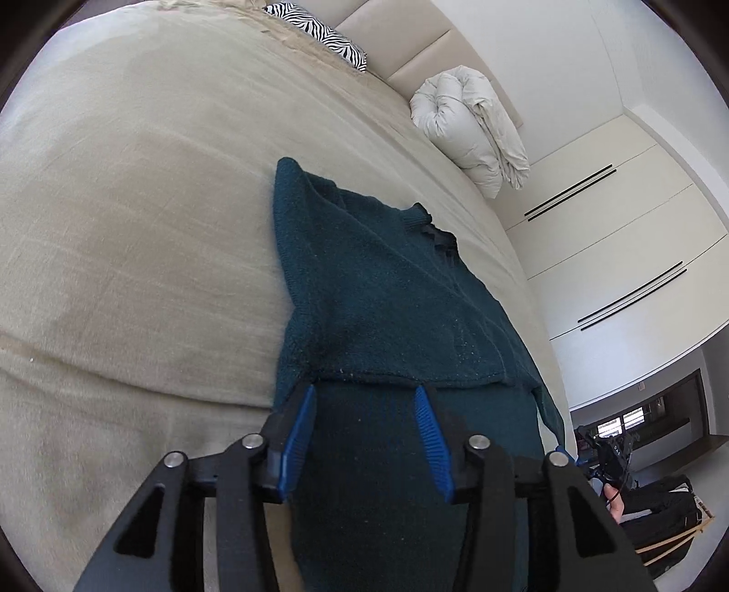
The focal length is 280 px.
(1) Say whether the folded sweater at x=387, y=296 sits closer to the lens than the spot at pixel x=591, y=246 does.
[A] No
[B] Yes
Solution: B
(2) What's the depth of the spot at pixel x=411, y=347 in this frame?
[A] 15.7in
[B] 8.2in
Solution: B
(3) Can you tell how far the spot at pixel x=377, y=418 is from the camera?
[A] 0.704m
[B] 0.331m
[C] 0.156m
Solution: C
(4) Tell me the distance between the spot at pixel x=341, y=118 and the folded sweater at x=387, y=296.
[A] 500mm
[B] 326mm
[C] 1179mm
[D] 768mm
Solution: B
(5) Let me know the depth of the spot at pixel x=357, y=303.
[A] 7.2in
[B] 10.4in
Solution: A
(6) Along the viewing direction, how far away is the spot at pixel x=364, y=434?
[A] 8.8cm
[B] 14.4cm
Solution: B
